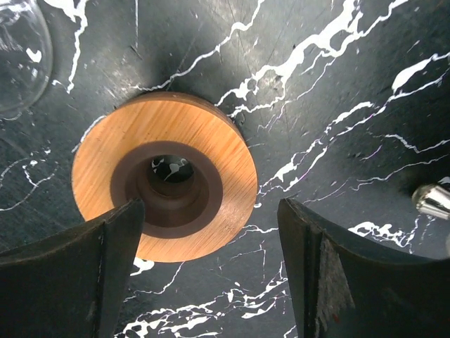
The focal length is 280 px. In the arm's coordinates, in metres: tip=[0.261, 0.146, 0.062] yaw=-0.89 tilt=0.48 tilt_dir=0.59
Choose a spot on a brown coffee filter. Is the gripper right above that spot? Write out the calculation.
Brown coffee filter: pixel (194, 215)
Where the gripper would land: (210, 197)
Error right in the image: about -0.010 m
Error up in the image: about -0.014 m
Image right, in the arm's axes = (cos(yaw), sin(yaw)) = (cos(-0.89), sin(-0.89)) = (0.629, -0.777)
Image up, in the arm's axes = (-sin(yaw), cos(yaw)) = (0.777, 0.629)
Move = error right * image right + error up * image up = -0.010 * (0.629, -0.777) + (-0.014) * (0.777, 0.629) = (-0.017, -0.001) m
New position = tip + move = (0.261, 0.146) + (-0.017, -0.001) = (0.244, 0.145) m
Distance to move = sqrt((-0.017)^2 + (-0.001)^2) = 0.017 m
Lined up (within 0.02 m)? 0.017 < 0.02, so yes
